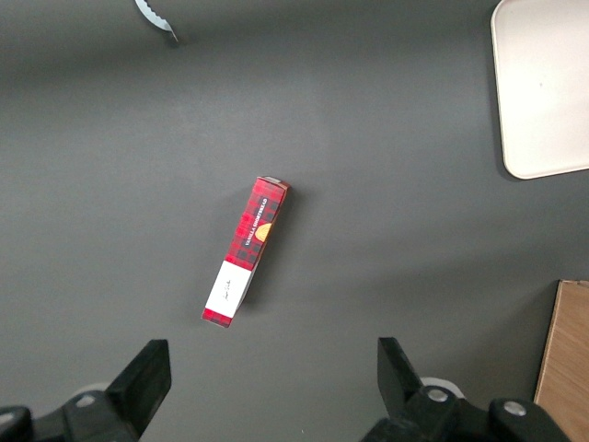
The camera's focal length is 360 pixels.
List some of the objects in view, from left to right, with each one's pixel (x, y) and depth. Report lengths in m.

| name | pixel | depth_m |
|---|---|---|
| white serrated object | [149, 14] | 0.510 |
| red and white box | [234, 277] | 0.487 |
| white plastic tray | [541, 47] | 0.514 |
| brown wooden box | [562, 389] | 0.535 |

